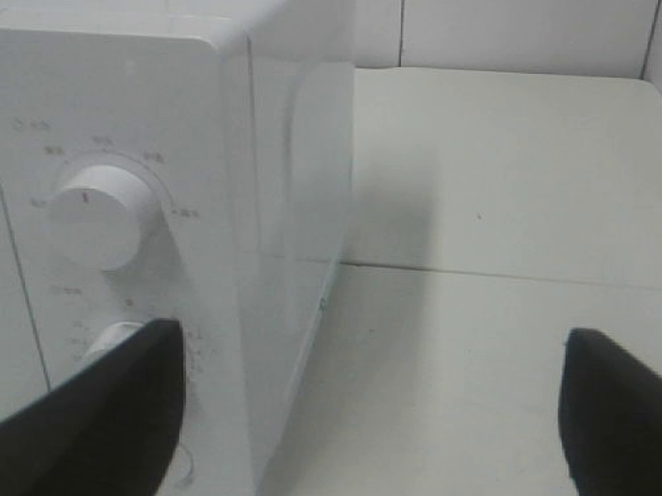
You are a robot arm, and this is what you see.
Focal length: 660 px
How far off is the microwave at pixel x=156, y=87 from the hand's fingertips?
A. 27.2 cm
B. 15.6 cm
Answer: B
The gripper must shift which way to line up with the round button at pixel x=106, y=210, left or right?
A. right
B. left
Answer: B
How much reach is still needed along the approach axis to get level with the round button at pixel x=106, y=210?
A. 20.9 cm
B. 12.5 cm
Answer: B
